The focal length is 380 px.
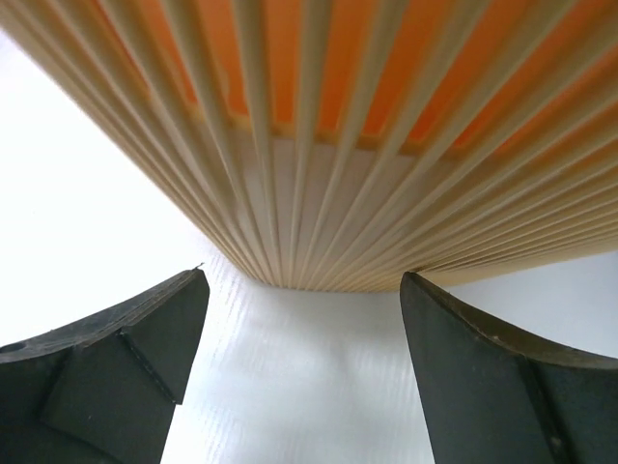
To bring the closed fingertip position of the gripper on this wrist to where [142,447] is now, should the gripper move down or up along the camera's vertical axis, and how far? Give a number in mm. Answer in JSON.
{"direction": "down", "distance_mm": 38}

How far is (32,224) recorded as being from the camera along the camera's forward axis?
245mm

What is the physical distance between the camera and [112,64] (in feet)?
0.20

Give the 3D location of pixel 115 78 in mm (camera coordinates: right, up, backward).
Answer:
(-34, 27, -64)

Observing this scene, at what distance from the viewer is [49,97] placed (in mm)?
276

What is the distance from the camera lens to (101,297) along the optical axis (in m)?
0.23

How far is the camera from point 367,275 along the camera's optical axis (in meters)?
0.18

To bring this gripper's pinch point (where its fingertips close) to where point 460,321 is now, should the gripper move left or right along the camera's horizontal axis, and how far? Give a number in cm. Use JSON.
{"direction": "right", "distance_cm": 4.0}

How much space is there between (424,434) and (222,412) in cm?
11.8

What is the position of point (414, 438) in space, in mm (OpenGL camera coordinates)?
(59, -117, -217)

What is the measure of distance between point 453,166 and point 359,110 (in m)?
0.03

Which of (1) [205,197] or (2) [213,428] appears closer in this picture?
(1) [205,197]

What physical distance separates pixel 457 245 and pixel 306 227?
54 millimetres

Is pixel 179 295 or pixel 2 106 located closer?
pixel 179 295

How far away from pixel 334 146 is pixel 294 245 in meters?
0.07

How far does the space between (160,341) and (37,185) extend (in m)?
0.22

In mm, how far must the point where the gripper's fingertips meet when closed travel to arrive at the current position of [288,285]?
81

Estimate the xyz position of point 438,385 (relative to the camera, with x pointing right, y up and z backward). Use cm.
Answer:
(3.3, -4.0, -10.0)

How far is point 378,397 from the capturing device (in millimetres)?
223

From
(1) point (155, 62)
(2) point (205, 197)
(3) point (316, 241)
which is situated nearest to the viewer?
(1) point (155, 62)

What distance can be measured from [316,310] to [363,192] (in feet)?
0.52

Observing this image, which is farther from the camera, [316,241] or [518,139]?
[316,241]

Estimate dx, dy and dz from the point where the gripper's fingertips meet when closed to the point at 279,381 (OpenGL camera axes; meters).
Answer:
(-0.015, -0.070, -0.073)

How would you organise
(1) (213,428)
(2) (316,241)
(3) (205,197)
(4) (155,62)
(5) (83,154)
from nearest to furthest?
(4) (155,62) < (3) (205,197) < (2) (316,241) < (1) (213,428) < (5) (83,154)

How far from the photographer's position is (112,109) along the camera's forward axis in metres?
0.07

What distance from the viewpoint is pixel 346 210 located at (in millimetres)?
102

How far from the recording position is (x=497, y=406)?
0.221 ft
